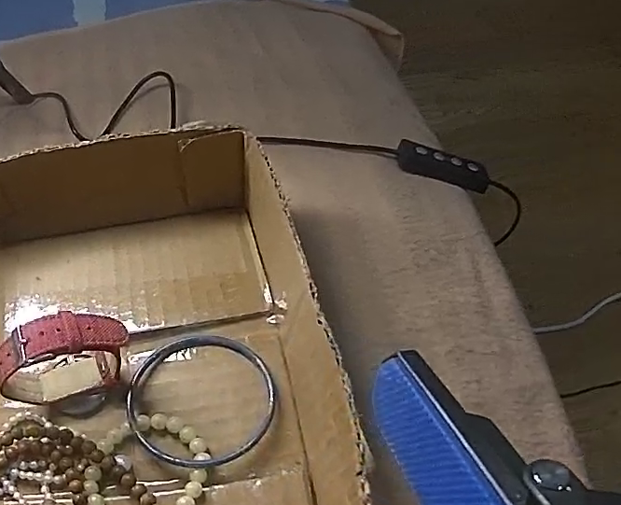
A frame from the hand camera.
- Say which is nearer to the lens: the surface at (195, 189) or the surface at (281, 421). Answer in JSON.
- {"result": "surface at (281, 421)"}
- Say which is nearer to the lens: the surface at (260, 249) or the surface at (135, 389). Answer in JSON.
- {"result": "surface at (135, 389)"}
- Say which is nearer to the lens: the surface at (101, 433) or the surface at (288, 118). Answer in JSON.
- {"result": "surface at (101, 433)"}
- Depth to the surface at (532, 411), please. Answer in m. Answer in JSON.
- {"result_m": 0.289}
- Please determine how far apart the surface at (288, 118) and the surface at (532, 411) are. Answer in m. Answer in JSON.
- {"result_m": 0.256}
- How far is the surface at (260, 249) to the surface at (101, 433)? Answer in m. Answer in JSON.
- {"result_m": 0.130}
